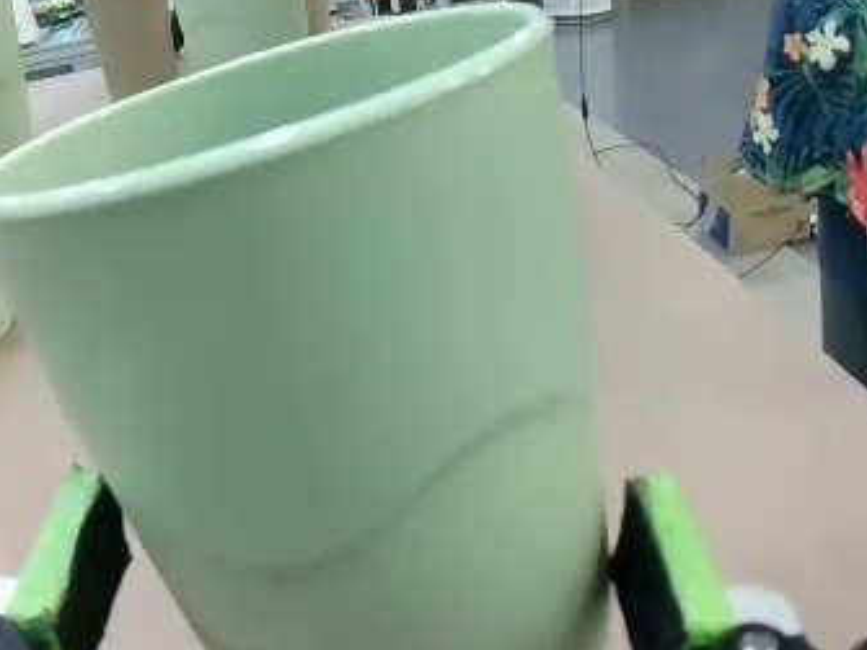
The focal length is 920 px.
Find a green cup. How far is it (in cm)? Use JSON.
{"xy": [363, 501], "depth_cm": 9.0}
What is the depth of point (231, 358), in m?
0.084
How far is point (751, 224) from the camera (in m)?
2.177
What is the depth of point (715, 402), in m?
0.305
